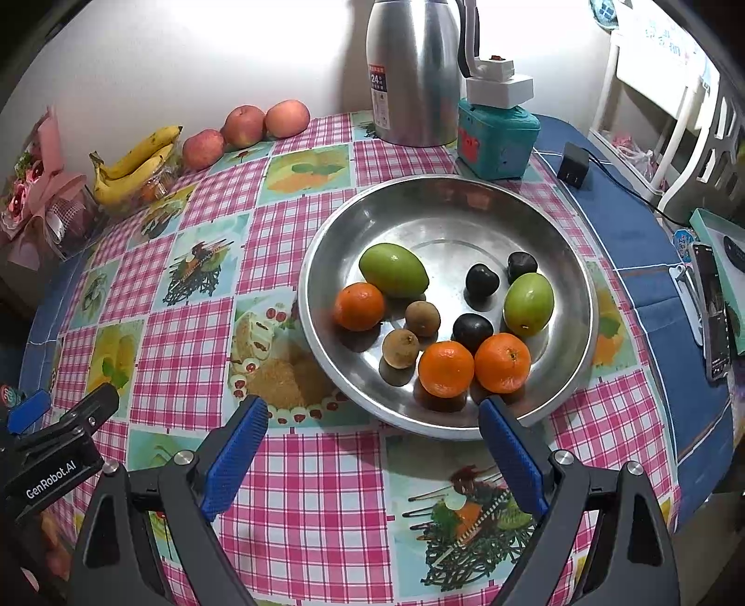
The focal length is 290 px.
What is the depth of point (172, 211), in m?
0.335
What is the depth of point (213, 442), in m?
0.074
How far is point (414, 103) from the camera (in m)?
0.283
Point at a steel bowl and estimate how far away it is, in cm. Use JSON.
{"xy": [456, 223], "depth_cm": 25.9}
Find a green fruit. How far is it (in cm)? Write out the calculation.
Position in the image: (391, 268)
Endpoints: (366, 250), (424, 291)
Size in pixels = sqrt((424 - 366)**2 + (291 - 250)**2) = 71 px
True size ~ 5.3 cm
Depth = focal length * true size / size in pixels = 290 * 5.3 / 71 = 21.6 cm
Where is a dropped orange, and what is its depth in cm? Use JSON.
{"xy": [503, 356], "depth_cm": 16.6}
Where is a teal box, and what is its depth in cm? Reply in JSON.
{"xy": [495, 140], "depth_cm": 23.9}
